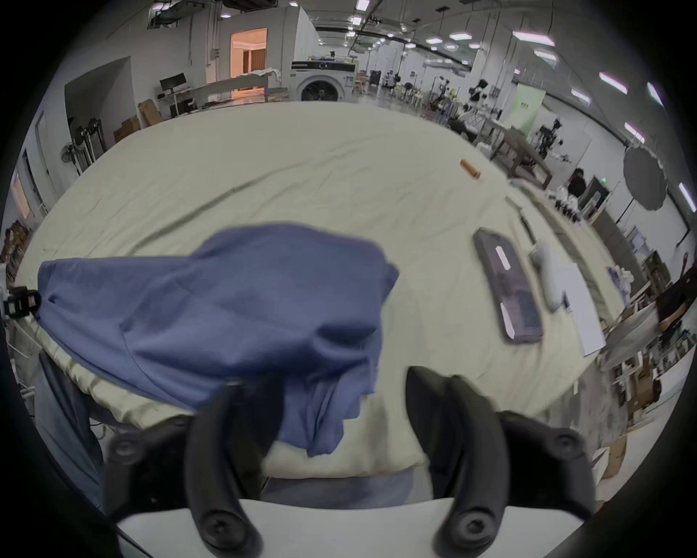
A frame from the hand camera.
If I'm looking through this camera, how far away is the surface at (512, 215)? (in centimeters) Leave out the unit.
35.5
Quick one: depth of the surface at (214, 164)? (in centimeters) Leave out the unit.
29.4
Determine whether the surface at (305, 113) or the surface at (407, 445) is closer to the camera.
surface at (407, 445)
